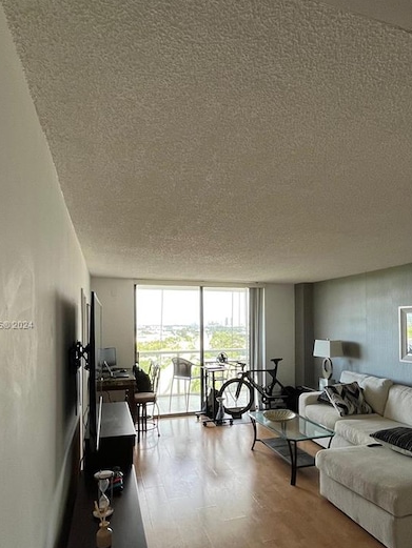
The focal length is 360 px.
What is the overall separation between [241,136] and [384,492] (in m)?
2.40

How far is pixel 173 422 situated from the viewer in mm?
5607

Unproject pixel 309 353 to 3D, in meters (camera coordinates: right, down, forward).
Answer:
(1.91, 1.51, 6.42)

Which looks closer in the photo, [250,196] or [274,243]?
[250,196]

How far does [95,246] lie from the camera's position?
3.62 meters

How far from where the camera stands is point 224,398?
6193 millimetres

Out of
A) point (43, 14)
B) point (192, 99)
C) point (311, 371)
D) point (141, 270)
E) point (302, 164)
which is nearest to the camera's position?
point (43, 14)

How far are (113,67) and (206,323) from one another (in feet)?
17.7

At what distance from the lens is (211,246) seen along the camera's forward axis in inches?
140

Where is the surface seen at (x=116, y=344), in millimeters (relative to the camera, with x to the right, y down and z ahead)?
(-1397, 1165, 5785)

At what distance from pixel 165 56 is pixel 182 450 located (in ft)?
13.8

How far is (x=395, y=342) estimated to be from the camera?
4.48 meters

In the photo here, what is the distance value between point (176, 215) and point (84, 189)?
637 mm

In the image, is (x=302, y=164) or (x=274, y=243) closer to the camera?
(x=302, y=164)

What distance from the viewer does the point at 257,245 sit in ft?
11.4

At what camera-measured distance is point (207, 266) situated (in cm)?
480

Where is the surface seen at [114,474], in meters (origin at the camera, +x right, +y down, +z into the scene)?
(-0.54, 1.20, 2.05)

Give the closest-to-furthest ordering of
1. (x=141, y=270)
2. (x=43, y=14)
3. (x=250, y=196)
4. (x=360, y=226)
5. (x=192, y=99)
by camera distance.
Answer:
(x=43, y=14) < (x=192, y=99) < (x=250, y=196) < (x=360, y=226) < (x=141, y=270)

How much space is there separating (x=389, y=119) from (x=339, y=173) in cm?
46

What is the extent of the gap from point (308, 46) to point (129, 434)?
2387 mm

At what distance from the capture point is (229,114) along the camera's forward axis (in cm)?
136

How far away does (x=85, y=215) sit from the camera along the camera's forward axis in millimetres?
2601

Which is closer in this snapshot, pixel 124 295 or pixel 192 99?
pixel 192 99
